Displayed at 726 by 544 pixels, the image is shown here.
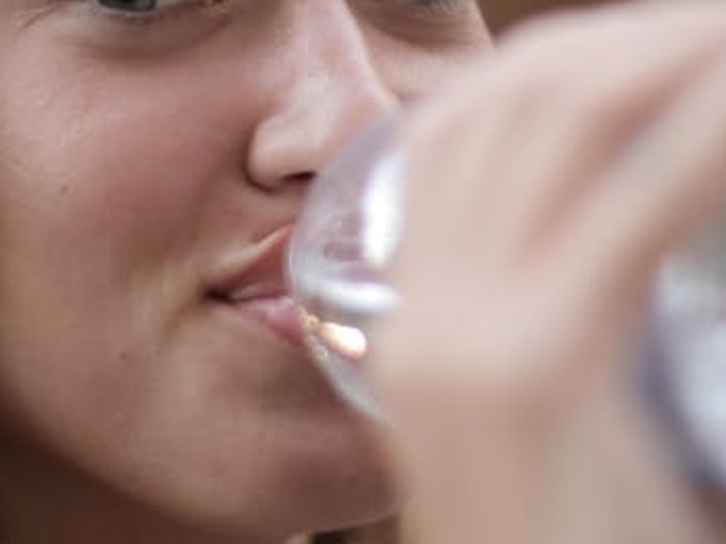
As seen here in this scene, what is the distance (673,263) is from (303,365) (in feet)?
1.33

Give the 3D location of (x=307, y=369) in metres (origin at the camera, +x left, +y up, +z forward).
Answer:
(0.03, -0.05, 1.22)

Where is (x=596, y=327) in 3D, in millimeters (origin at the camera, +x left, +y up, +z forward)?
(-75, -18, 770)

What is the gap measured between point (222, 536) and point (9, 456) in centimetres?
13

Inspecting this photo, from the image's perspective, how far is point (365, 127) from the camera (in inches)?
48.1

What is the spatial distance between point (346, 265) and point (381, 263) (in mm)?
54

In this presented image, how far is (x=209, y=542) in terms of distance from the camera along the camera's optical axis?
4.68 feet

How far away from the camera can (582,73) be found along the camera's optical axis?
0.80 metres

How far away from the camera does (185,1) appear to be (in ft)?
4.19

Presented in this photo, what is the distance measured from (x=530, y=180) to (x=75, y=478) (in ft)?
2.22

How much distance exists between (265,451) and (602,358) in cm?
48

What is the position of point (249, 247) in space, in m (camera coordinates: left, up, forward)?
(0.06, 0.01, 1.23)

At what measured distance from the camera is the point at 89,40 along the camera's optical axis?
1.28 metres

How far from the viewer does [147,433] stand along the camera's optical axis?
1265 millimetres

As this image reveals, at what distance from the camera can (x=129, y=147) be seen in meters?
1.26

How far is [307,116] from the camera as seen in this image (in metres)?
1.24

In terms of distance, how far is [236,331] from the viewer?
1.24 metres
